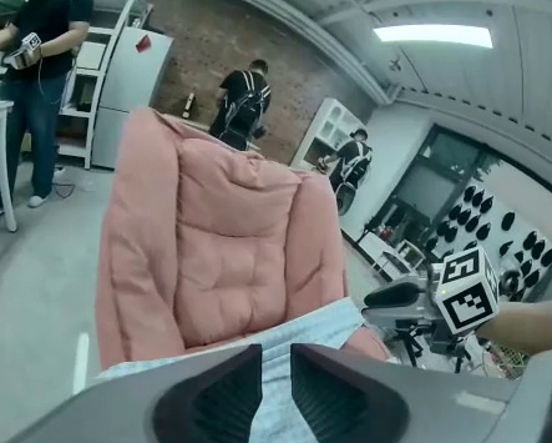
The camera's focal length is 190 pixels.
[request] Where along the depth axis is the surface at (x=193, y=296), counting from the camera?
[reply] It's 40.4 cm away.
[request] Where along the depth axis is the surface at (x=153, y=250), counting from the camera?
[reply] It's 28.5 cm away.
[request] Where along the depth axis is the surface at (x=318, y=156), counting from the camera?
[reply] It's 324.4 cm away.
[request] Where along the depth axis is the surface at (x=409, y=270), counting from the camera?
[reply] It's 211.9 cm away.
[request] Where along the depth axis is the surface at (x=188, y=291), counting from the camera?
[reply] It's 39.7 cm away.
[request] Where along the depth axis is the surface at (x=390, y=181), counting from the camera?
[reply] It's 285.6 cm away.
